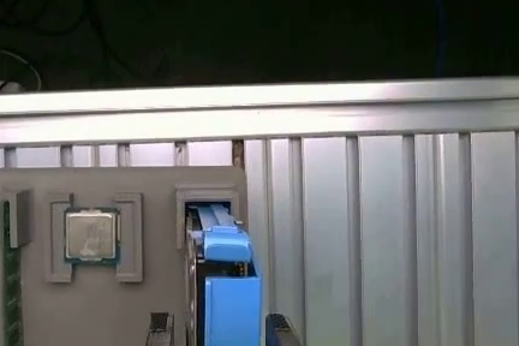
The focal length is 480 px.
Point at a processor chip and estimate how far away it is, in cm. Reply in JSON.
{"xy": [90, 227], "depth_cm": 31.1}
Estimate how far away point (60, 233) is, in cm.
31.4
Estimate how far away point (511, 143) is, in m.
0.33
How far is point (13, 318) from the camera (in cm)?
31.0
